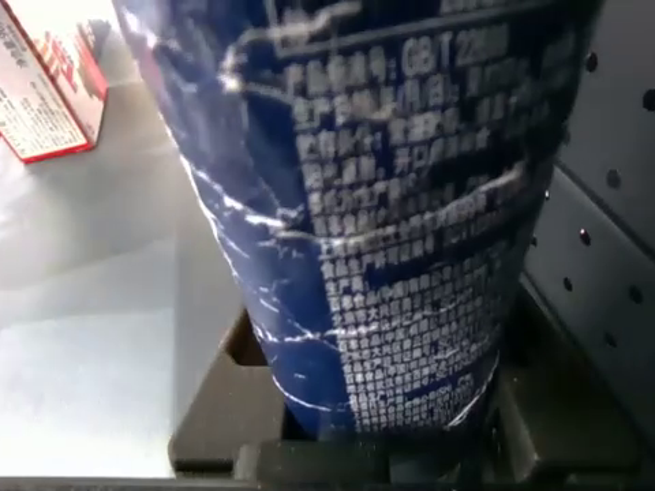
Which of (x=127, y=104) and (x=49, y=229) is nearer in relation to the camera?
(x=49, y=229)

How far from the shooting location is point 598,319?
5.68 inches

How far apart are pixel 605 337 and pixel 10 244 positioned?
29.7cm

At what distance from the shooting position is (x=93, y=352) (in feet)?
0.665

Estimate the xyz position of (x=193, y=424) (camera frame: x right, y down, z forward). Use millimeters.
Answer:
(-23, 31, 78)

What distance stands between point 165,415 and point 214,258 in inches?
3.21

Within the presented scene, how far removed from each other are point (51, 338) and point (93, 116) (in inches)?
7.00

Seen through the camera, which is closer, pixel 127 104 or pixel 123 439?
pixel 123 439

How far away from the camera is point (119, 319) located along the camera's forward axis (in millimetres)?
213

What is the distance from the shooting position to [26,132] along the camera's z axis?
28.8 centimetres

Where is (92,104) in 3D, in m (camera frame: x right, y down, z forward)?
(-0.168, -0.101, 0.324)

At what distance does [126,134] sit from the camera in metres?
0.324

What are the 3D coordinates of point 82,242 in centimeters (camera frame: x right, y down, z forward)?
(-13.6, -0.2, 25.2)

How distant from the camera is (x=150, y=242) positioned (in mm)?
246

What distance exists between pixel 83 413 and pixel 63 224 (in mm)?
127

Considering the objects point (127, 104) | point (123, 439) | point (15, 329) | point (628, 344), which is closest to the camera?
point (628, 344)

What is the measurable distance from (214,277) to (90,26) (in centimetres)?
39.5

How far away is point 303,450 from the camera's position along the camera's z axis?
2.81 inches

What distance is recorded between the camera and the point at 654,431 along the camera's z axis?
0.135 m

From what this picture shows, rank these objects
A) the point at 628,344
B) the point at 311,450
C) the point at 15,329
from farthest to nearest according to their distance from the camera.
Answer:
the point at 15,329
the point at 628,344
the point at 311,450

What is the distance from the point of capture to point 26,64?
26.2cm

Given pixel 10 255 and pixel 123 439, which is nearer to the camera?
pixel 123 439

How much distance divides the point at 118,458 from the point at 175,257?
100mm
